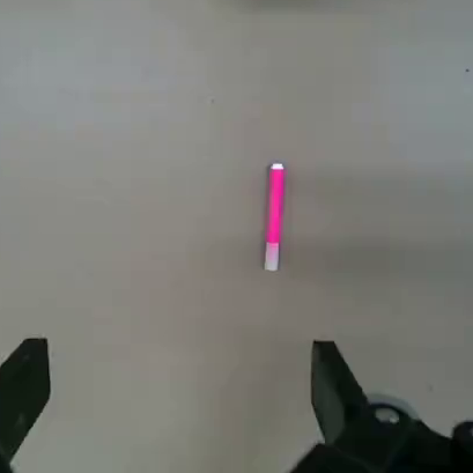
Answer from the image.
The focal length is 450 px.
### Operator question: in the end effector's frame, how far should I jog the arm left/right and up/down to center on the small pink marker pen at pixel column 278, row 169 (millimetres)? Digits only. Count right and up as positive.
86, 41

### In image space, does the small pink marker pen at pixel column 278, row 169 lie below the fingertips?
no

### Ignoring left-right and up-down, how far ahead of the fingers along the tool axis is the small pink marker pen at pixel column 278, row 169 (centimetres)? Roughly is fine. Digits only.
39

